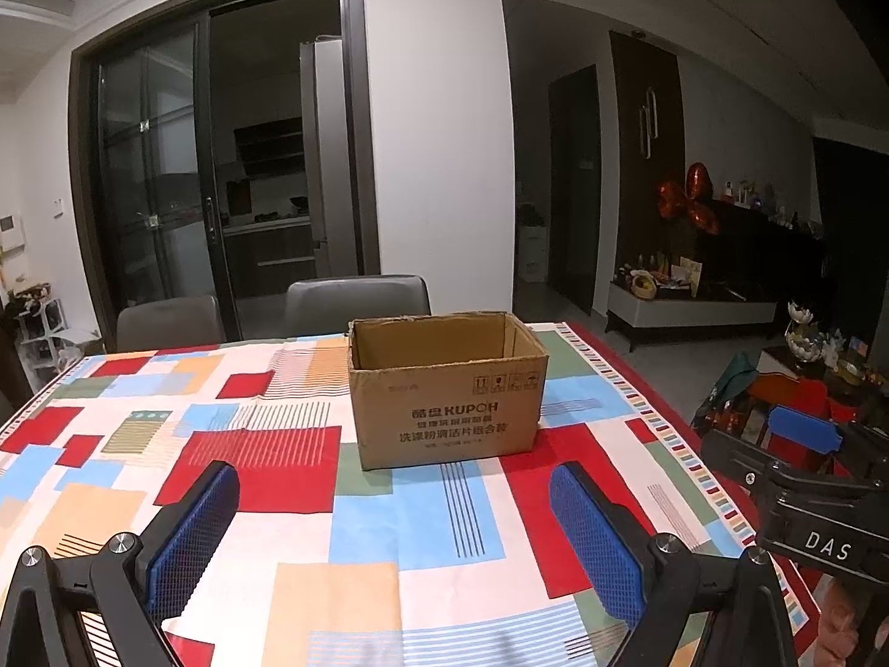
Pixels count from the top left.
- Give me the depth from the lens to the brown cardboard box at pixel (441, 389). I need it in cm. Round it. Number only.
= 42
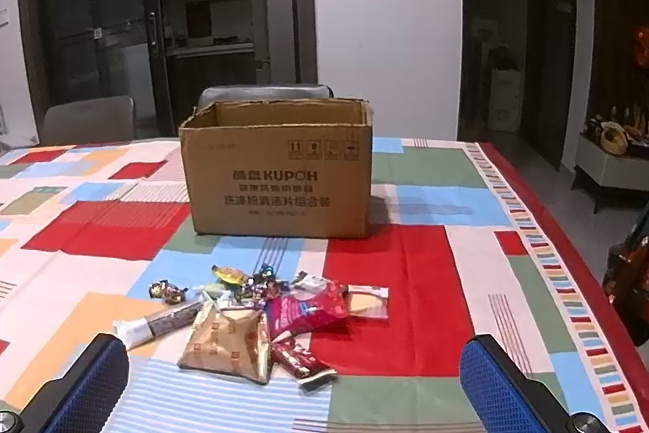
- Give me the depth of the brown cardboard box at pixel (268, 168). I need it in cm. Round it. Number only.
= 48
